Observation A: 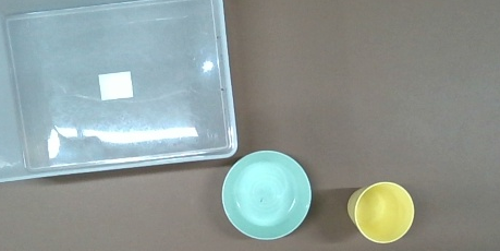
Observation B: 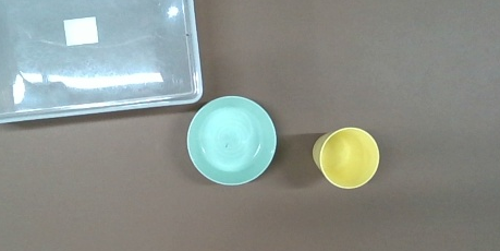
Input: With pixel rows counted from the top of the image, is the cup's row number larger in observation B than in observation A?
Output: no
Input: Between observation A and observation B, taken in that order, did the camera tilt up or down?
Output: down
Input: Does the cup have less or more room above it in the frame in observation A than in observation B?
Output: more
